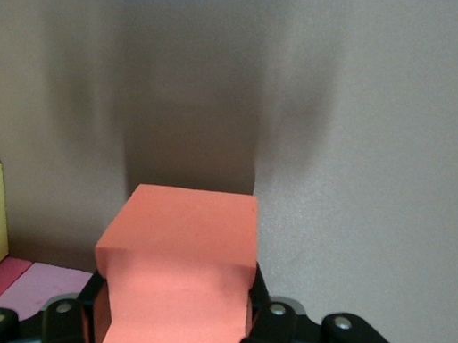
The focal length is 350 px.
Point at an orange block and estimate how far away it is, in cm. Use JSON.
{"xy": [176, 254], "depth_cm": 12.7}
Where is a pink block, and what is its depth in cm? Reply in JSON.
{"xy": [43, 282], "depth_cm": 20.8}
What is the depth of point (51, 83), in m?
0.19
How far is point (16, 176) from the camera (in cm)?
20.6
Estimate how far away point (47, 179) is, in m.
0.20
